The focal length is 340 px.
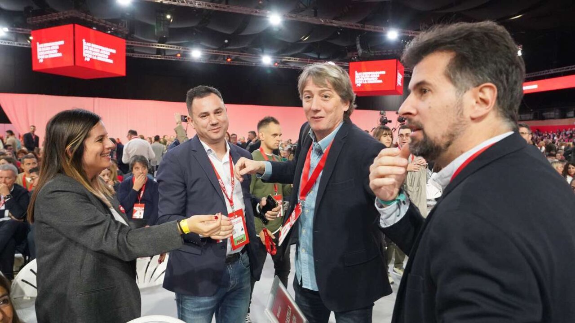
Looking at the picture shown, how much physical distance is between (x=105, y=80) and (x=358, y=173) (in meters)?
15.0

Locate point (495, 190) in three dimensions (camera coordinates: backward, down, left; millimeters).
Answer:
(-629, 53, -383)

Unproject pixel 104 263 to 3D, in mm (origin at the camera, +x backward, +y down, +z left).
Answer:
(-1401, 420, 750)

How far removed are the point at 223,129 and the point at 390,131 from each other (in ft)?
8.76

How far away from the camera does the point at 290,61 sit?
13.9 meters

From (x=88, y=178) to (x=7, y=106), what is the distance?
46.7 ft

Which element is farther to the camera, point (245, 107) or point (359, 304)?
point (245, 107)

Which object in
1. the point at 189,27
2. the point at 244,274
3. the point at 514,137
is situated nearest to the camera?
the point at 514,137

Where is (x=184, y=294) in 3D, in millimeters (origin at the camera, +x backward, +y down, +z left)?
(-1646, 644, 497)

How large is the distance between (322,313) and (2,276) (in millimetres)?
1498

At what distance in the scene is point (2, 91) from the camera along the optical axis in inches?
481

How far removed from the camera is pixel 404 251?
105cm

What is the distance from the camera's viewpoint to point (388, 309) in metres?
3.22

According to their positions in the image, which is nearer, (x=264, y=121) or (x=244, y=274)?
(x=244, y=274)

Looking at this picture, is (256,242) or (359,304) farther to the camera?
(256,242)

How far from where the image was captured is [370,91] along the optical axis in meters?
10.9

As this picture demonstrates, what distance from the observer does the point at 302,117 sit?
1638cm

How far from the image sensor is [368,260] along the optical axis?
1.39m

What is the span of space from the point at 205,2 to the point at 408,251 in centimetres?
848

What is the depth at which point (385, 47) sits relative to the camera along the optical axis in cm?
1253

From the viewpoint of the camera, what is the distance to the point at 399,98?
1895 centimetres

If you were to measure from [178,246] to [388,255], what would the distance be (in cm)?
332

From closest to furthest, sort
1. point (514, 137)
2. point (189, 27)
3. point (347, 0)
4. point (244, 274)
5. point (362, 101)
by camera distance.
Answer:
point (514, 137) → point (244, 274) → point (347, 0) → point (189, 27) → point (362, 101)
